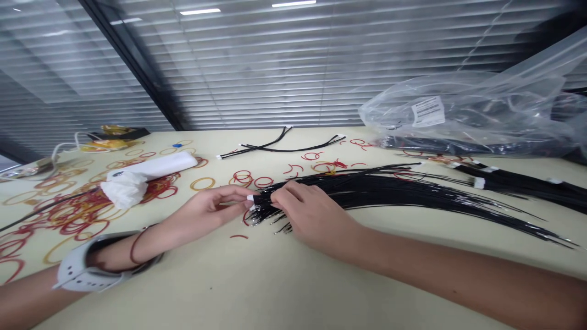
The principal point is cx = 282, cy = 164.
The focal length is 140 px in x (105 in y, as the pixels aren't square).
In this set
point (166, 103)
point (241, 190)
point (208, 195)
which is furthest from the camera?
point (166, 103)

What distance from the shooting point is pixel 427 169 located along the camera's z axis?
0.275 m

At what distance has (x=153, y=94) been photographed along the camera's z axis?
454 millimetres

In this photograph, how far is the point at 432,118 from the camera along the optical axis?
0.993 feet

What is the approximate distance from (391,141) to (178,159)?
49.1 centimetres

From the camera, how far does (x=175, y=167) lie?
30.6 centimetres

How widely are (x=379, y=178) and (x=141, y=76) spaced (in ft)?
2.327

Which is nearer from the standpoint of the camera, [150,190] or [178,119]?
[150,190]

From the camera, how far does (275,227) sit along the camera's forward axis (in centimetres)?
19.5

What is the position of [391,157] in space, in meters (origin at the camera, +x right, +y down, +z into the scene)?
(0.246, -0.021, 0.324)

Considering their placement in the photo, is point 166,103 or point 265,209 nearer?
point 265,209

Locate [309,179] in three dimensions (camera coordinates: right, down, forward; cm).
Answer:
(5.1, 3.8, 26.9)

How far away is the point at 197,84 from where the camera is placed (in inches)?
17.83

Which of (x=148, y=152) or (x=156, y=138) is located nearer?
(x=148, y=152)

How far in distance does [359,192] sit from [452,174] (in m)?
0.192

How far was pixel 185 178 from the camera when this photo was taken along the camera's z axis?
0.298m

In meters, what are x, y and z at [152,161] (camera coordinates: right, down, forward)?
(-0.276, -0.007, 0.306)

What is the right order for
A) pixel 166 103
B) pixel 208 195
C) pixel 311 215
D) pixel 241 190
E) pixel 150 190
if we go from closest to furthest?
pixel 311 215, pixel 208 195, pixel 241 190, pixel 150 190, pixel 166 103

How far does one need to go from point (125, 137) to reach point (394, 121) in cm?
84.2

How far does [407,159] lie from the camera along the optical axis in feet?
1.017

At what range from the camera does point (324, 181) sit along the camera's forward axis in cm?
25.9

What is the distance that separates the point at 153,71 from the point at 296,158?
530 millimetres

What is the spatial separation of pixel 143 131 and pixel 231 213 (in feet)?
2.068
